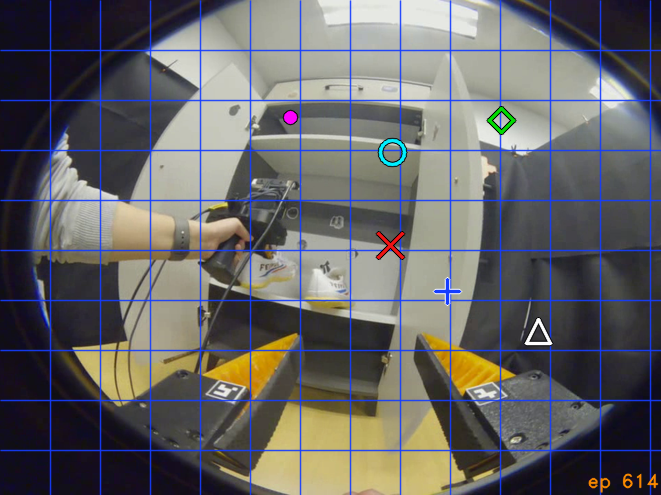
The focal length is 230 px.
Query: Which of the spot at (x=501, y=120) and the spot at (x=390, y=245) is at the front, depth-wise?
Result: the spot at (x=390, y=245)
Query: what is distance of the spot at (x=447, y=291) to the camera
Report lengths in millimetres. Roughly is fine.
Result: 191 millimeters
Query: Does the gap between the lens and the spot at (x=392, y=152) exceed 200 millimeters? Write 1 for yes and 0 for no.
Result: 1
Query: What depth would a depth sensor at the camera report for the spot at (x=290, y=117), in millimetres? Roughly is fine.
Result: 623 millimeters
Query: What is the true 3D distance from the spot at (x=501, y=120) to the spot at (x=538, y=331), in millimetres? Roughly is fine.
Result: 1626 millimeters
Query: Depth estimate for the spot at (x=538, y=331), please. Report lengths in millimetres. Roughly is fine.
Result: 640 millimeters
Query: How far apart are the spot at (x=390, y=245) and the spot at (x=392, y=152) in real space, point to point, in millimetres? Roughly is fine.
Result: 343 millimeters
